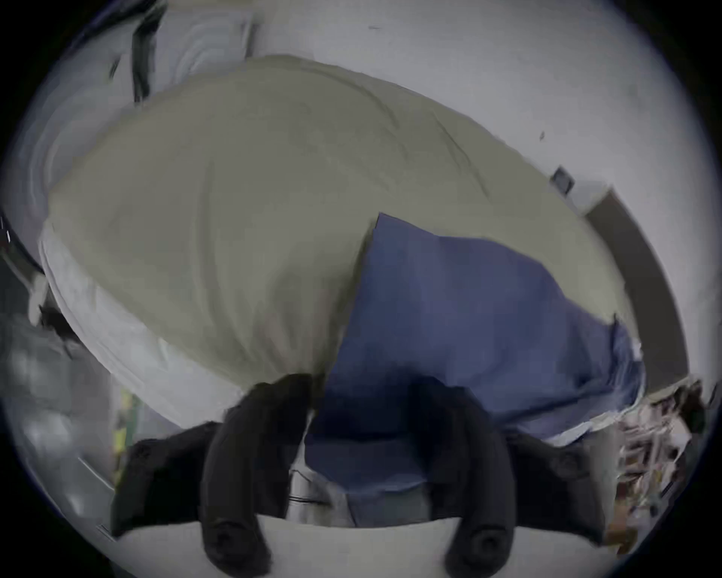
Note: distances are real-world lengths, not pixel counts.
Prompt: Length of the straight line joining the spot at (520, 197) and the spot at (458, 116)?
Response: 0.42 meters

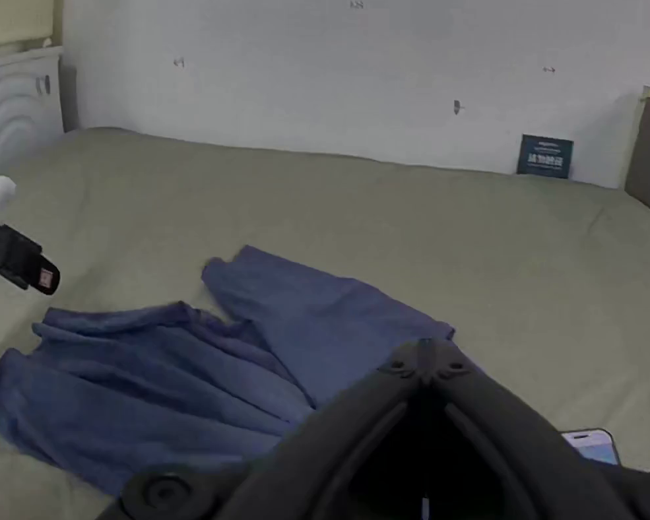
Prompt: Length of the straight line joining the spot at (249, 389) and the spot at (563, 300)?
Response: 0.45 meters

